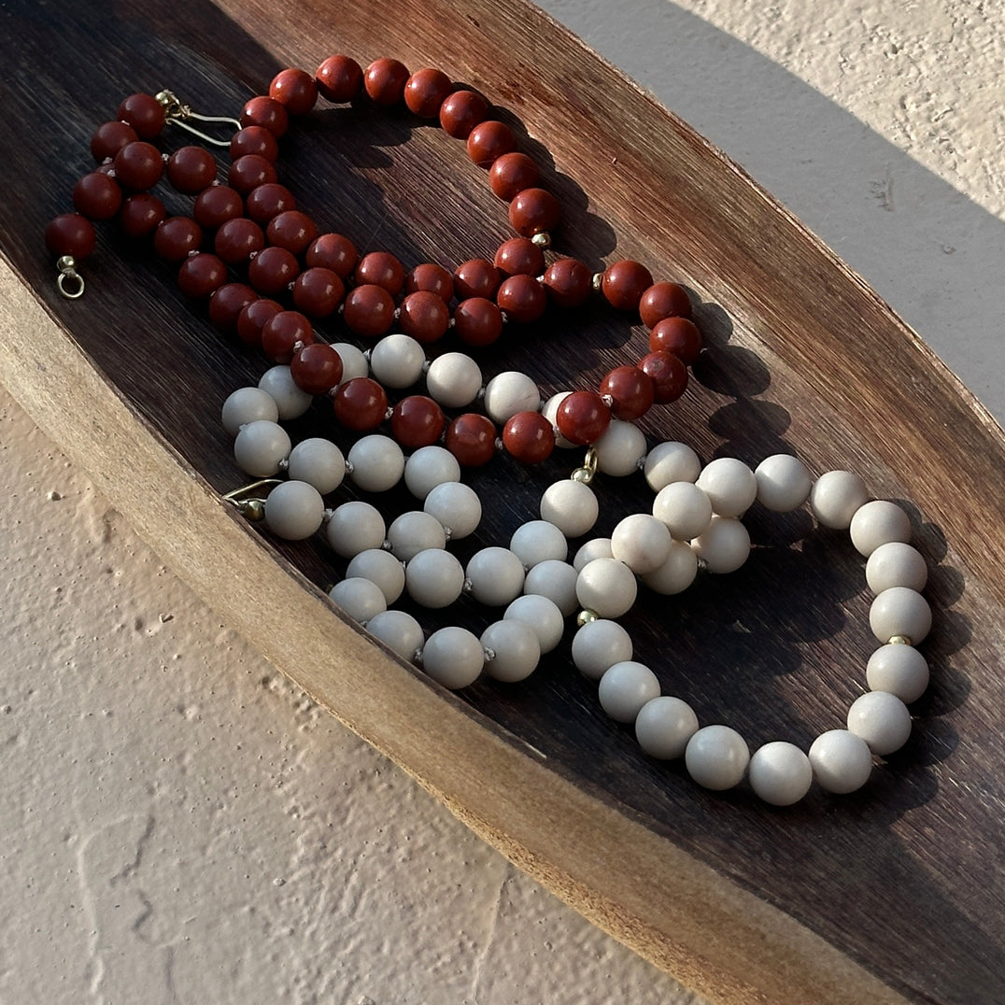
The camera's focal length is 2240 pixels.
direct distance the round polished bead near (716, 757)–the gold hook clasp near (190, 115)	15 centimetres
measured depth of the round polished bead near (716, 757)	31 centimetres
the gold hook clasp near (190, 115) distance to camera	39 centimetres
